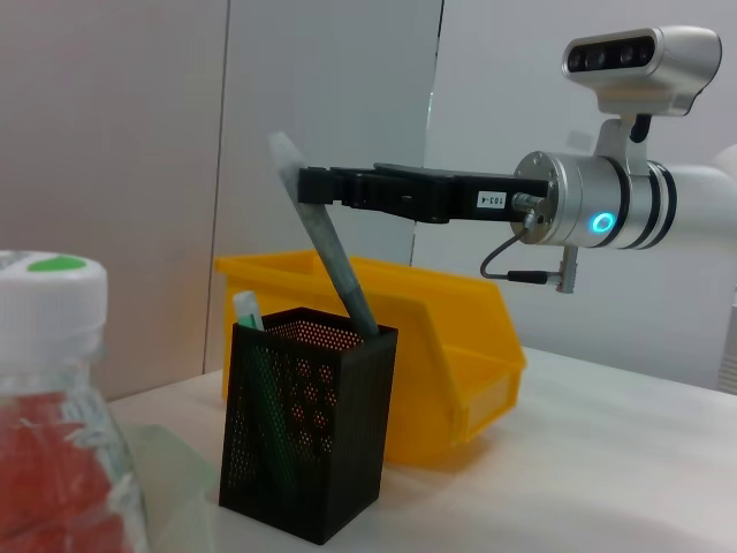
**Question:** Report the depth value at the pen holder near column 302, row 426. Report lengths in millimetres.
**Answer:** 382 millimetres

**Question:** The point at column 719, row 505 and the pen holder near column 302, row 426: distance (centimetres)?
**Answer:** 31.1 centimetres

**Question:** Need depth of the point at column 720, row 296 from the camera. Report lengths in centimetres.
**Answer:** 84.1 centimetres

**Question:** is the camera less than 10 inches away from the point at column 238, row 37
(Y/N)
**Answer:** N

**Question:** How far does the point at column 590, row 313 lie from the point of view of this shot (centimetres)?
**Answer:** 90.2 centimetres

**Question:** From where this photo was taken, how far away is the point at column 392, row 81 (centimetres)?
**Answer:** 85.2 centimetres

